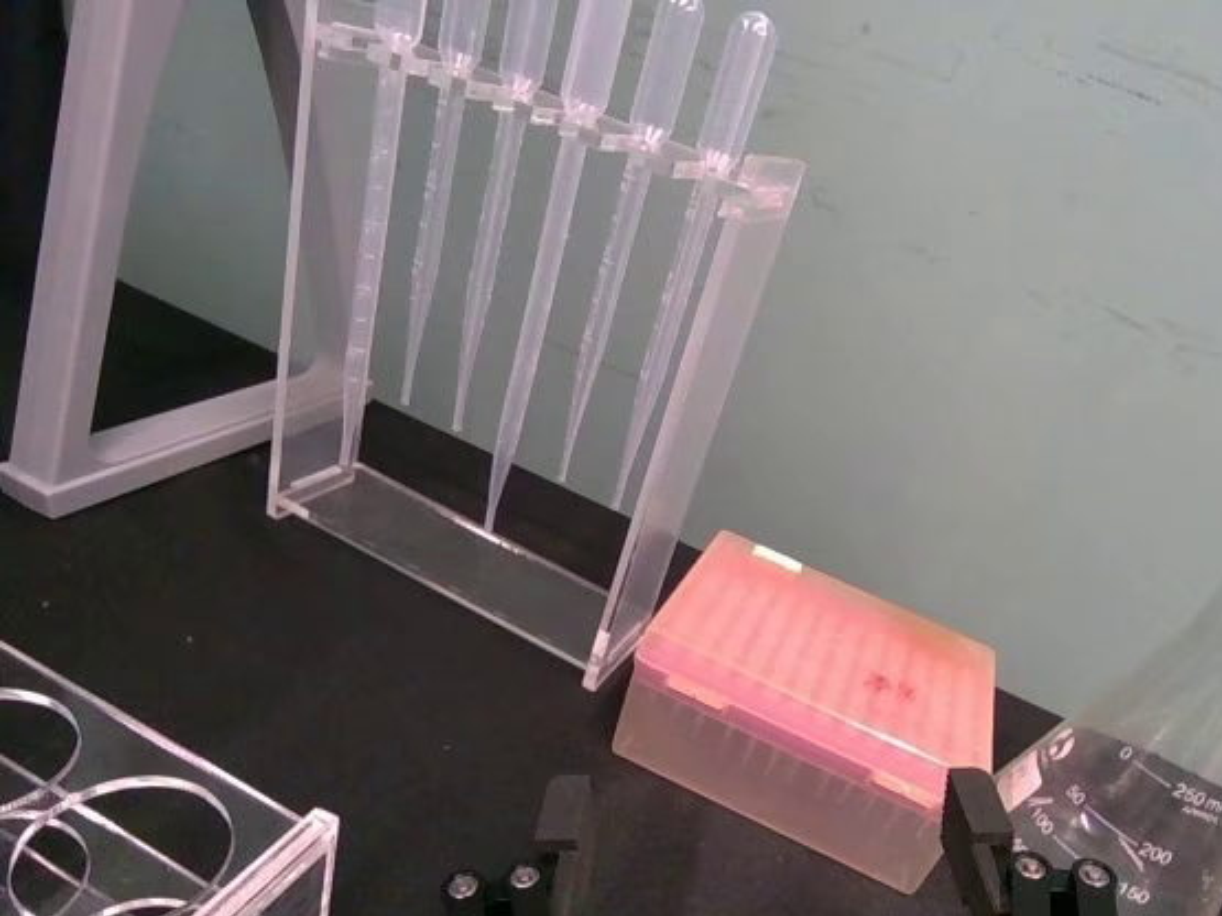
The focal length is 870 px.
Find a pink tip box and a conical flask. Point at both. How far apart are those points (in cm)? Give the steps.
Pink tip box: pixel (795, 699), depth ≈ 26.3 cm
Conical flask: pixel (1148, 787), depth ≈ 25.0 cm
Gap across the image ≈ 10.4 cm
Depth gap = 26.3 - 25.0 = 1.3 cm
Distance = √(gap across the image² + depth gap²) = √(10.4² + 1.3²) = 10.5 cm
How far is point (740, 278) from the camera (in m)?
0.261
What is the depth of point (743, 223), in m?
0.242
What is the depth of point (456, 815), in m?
0.255
